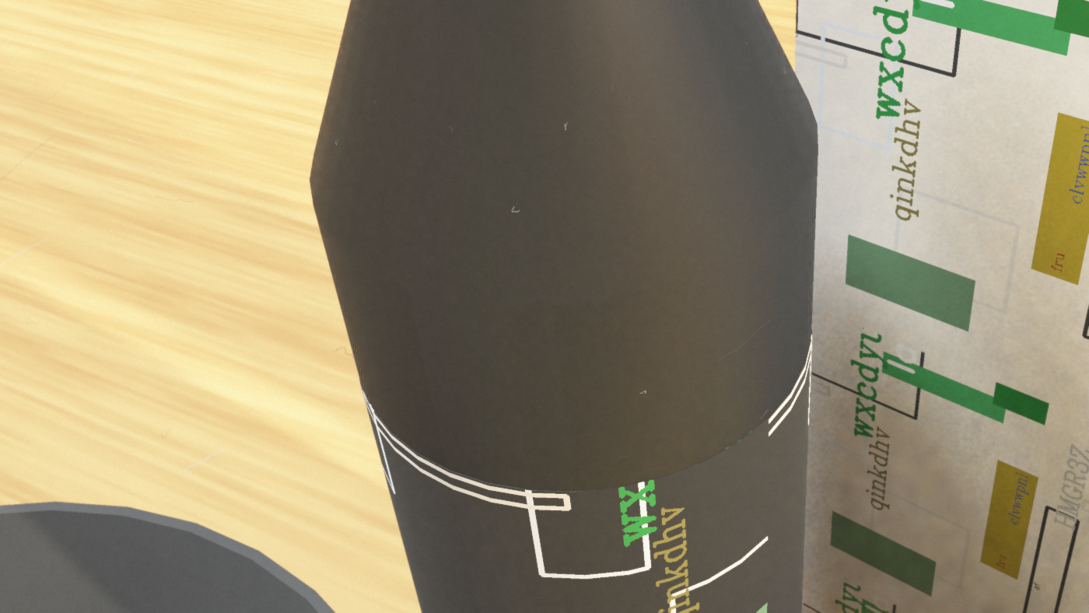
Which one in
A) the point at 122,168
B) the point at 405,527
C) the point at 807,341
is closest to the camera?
the point at 807,341

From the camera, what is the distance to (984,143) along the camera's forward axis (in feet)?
0.712

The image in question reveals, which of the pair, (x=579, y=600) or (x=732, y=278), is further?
(x=579, y=600)

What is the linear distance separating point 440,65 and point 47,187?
0.431 metres

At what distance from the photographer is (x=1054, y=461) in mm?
246

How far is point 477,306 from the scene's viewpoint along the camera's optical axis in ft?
0.565

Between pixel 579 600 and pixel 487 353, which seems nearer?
pixel 487 353

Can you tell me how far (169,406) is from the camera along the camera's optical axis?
439mm

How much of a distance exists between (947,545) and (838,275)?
68mm

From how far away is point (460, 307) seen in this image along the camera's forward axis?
0.569 feet

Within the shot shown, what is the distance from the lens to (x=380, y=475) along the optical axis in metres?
0.405

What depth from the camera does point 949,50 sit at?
0.211 metres

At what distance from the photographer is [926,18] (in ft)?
0.691

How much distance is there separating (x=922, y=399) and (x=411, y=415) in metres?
0.114

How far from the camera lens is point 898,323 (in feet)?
0.828

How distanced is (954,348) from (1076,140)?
0.054 metres

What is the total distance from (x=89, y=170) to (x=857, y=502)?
384mm

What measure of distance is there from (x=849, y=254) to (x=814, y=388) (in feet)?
0.129

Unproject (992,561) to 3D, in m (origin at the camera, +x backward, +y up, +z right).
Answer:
(-0.273, -0.053, 0.093)

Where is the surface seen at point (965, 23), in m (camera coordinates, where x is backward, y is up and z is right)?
(-0.207, 0.044, 0.066)

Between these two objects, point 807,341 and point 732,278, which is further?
point 807,341

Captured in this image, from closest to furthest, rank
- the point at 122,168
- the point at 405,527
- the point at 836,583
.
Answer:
1. the point at 405,527
2. the point at 836,583
3. the point at 122,168

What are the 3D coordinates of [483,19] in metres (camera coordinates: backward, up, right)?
(-0.160, 0.035, -0.007)
